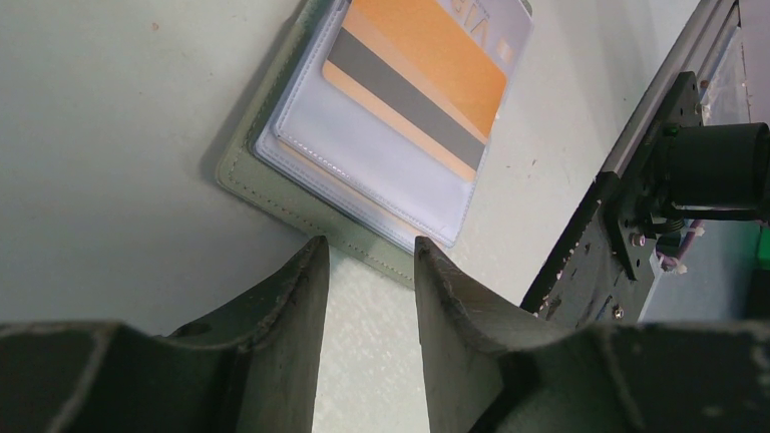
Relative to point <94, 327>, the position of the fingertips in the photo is higher.
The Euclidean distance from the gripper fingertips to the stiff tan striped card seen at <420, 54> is 75 millimetres.
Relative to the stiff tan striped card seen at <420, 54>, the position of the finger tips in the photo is lower.
